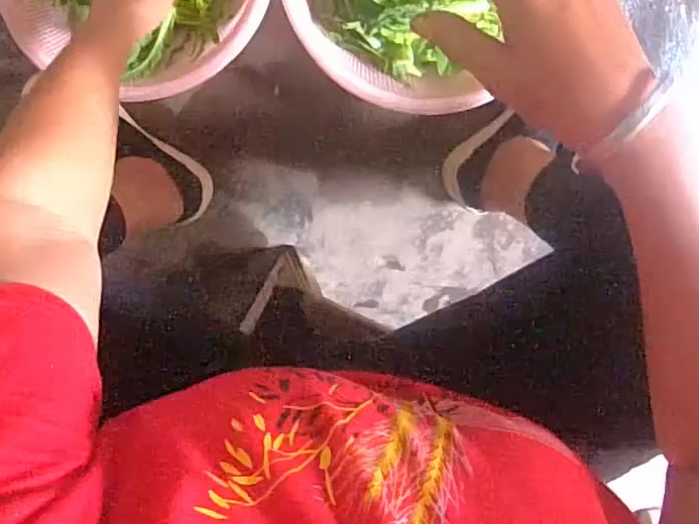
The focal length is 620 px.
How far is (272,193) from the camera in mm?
728

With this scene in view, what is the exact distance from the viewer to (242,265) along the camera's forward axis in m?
0.743

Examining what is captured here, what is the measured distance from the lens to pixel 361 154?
712mm

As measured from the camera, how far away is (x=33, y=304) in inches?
9.82

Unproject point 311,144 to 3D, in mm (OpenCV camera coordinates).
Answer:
(-42, -134, 705)

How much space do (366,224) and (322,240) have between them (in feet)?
0.186

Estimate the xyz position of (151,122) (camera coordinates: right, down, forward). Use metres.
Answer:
(-0.225, -0.161, 0.679)

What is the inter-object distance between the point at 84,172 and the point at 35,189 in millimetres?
45

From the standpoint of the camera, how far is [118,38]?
414mm

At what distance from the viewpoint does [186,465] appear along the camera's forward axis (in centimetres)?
22.7

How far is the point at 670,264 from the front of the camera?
26.4 centimetres

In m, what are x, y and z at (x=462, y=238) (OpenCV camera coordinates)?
(0.139, -0.026, 0.750)

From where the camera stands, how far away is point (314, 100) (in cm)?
68.6

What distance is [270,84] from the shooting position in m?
0.672
